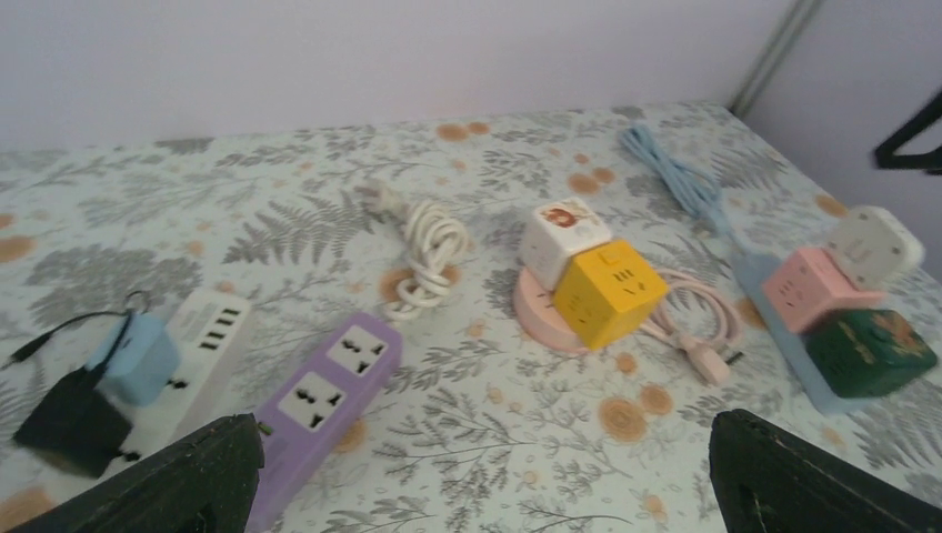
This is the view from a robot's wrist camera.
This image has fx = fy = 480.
To line the dark green cube @ x=871, y=350 up with the gripper, the robot's other arm would have to move it in this image to the left.
The side of the image the purple strip must move toward to reach the dark green cube @ x=871, y=350 is the right.
